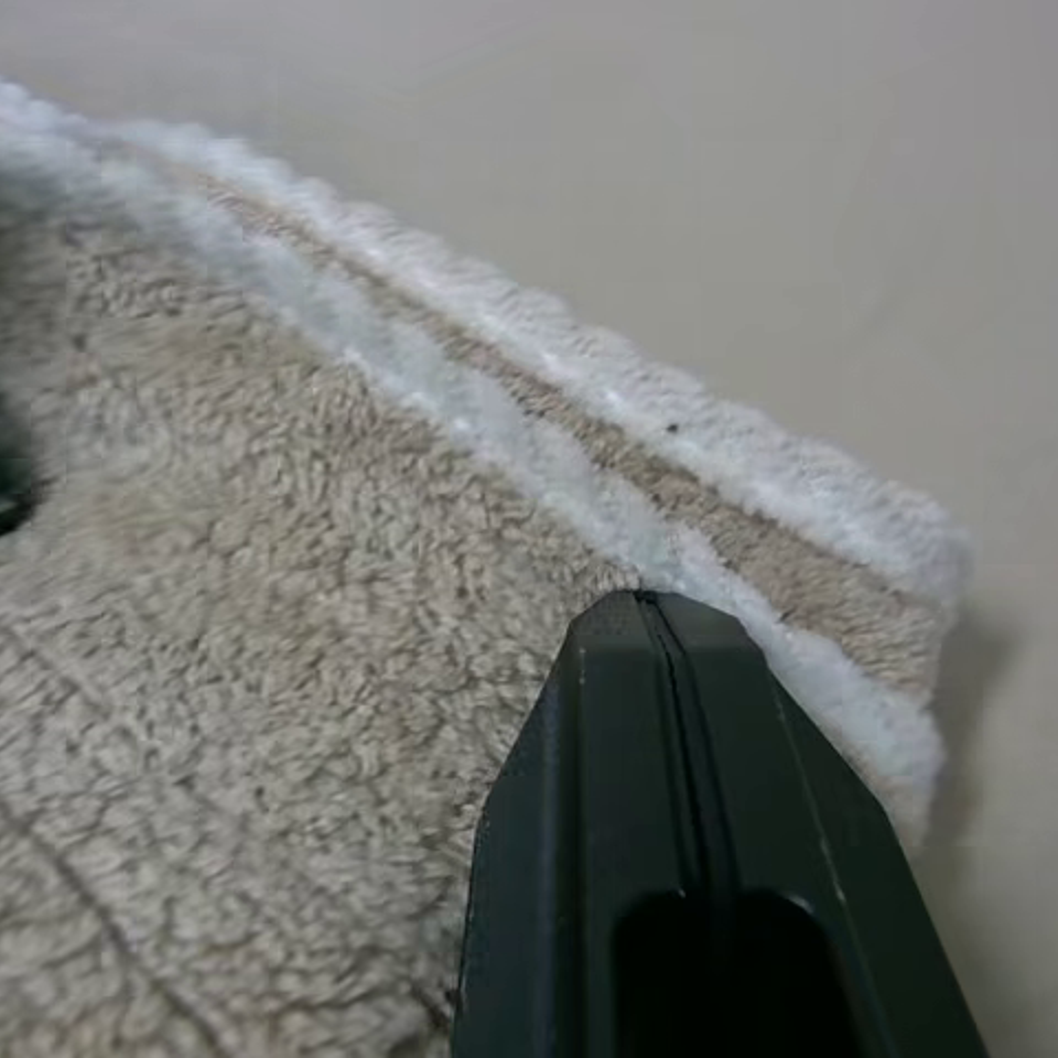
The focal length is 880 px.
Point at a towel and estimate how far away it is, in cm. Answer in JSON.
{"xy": [186, 732], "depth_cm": 7.9}
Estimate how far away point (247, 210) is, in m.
0.108
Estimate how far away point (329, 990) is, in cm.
6.7
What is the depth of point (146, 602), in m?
0.087
